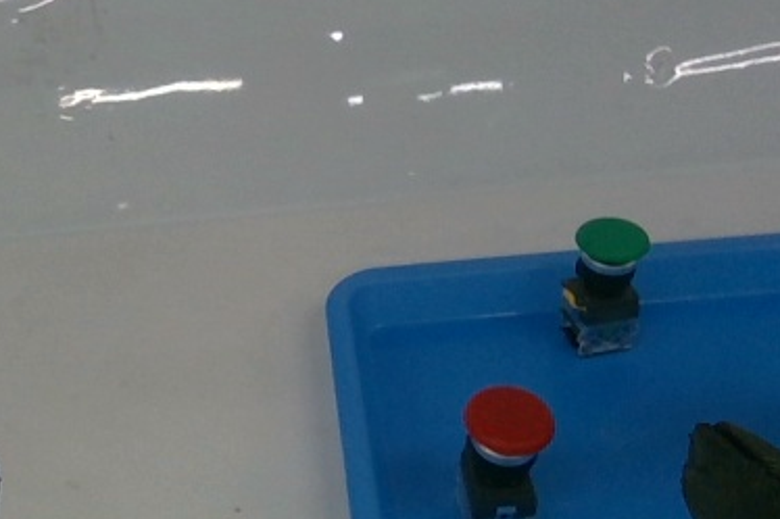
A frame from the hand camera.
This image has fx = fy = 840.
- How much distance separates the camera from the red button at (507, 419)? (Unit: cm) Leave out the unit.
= 36.1
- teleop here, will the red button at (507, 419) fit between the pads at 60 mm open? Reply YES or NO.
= YES
